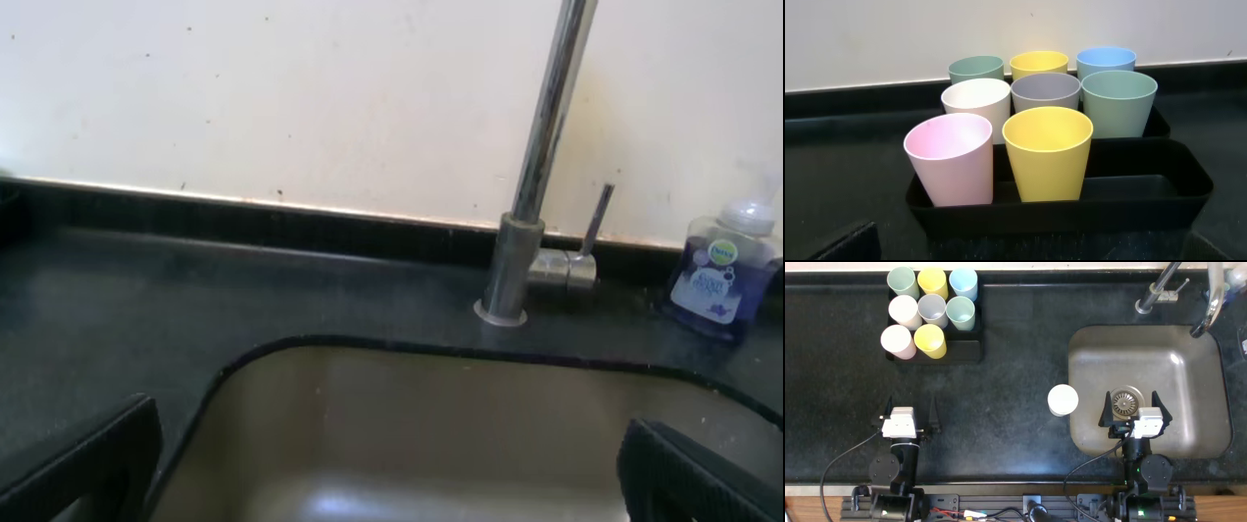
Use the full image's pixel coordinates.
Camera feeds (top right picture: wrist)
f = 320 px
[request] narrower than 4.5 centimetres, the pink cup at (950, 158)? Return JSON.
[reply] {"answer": false}
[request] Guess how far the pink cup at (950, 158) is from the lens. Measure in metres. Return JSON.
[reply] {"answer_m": 0.242}
